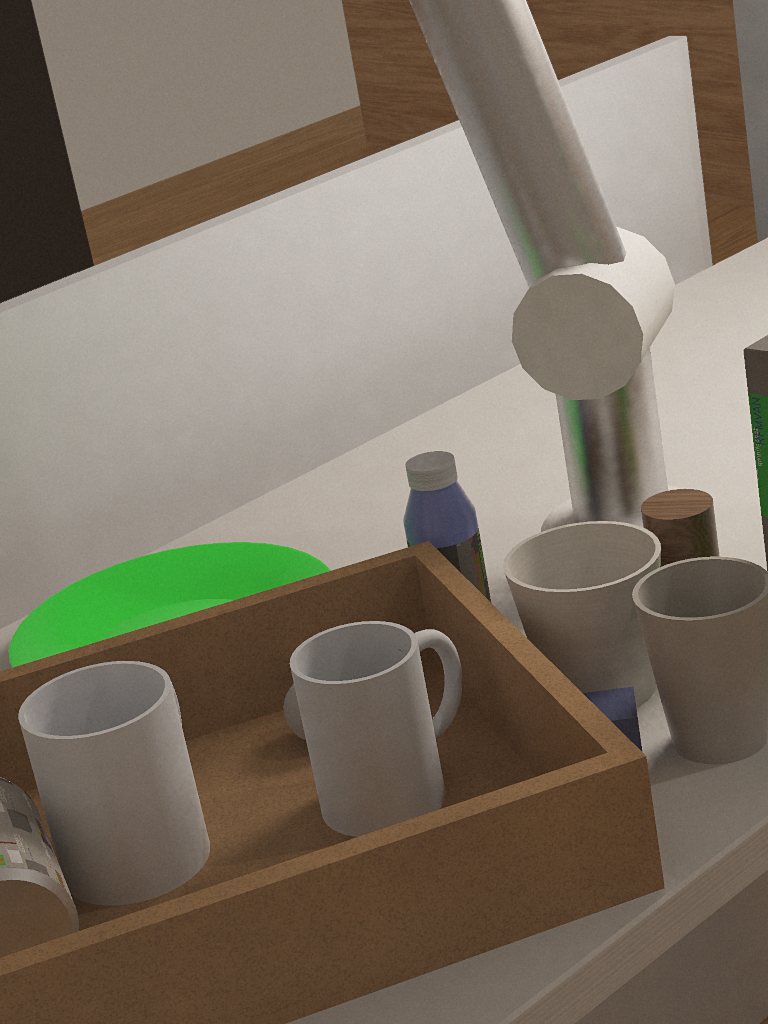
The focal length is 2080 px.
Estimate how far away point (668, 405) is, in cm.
158.4
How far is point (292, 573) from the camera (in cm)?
138.0
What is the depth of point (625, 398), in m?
1.27
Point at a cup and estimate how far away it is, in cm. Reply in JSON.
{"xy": [709, 654], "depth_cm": 107.1}
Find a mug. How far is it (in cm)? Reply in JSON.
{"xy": [116, 782], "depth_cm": 104.8}
